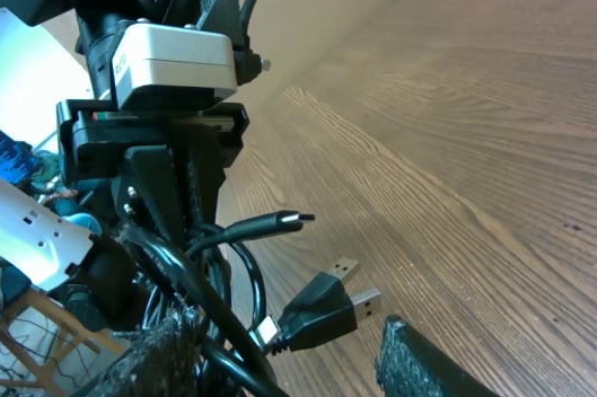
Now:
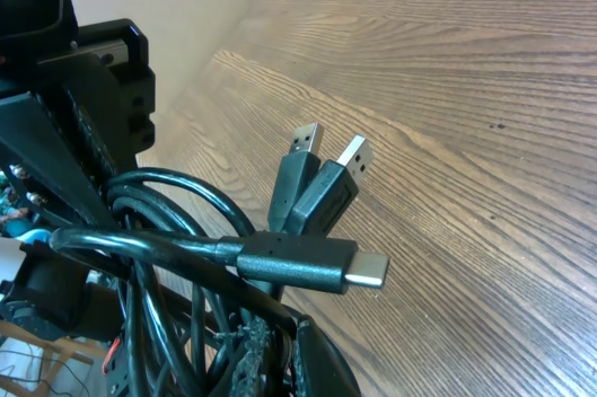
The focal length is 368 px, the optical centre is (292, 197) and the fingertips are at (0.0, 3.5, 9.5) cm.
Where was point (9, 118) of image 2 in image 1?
[148, 161]
